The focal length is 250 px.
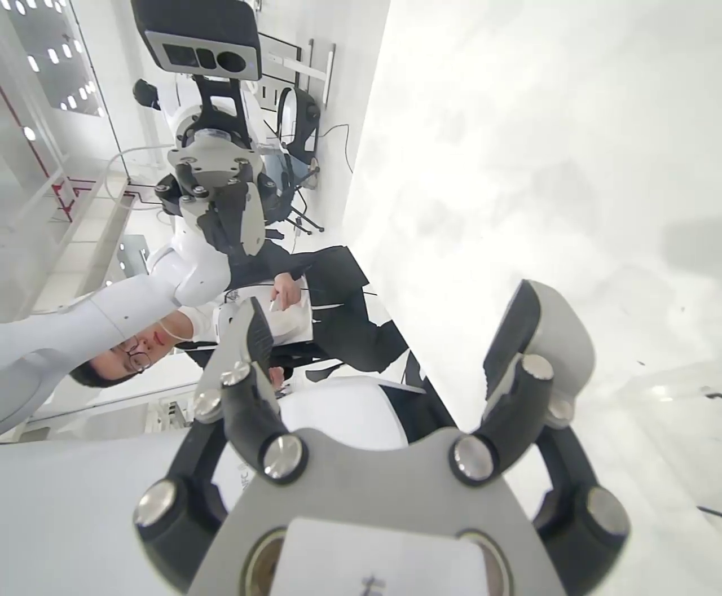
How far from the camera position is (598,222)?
0.656ft

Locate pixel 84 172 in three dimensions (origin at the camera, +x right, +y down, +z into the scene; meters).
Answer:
(-5.537, -1.971, 4.648)

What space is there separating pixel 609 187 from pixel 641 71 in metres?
0.076

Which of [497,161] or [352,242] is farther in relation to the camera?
[352,242]

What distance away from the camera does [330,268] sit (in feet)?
3.385

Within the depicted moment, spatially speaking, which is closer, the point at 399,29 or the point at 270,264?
the point at 399,29

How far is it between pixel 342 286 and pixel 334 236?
1.488 m

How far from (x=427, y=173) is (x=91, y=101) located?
690.4 cm

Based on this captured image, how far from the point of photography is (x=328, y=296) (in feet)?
3.368

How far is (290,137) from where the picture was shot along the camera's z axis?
99.88 inches

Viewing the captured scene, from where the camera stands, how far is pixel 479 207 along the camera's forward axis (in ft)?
0.951

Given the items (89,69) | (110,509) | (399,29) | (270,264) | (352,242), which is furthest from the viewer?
(89,69)

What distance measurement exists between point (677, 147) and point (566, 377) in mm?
199

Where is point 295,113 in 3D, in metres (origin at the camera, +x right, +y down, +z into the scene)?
(-0.842, -1.596, 2.427)

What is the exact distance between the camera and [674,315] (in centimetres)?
16.9

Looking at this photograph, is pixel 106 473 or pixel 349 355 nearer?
pixel 106 473

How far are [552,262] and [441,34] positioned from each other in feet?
1.043

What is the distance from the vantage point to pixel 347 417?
15.95 inches

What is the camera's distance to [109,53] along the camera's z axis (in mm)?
3995

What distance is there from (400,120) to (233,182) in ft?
0.978

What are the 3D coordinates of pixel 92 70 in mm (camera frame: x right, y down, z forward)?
(-4663, -3349, 3990)

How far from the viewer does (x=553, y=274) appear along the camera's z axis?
0.230 metres

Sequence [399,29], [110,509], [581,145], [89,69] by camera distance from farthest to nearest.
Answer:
1. [89,69]
2. [399,29]
3. [110,509]
4. [581,145]
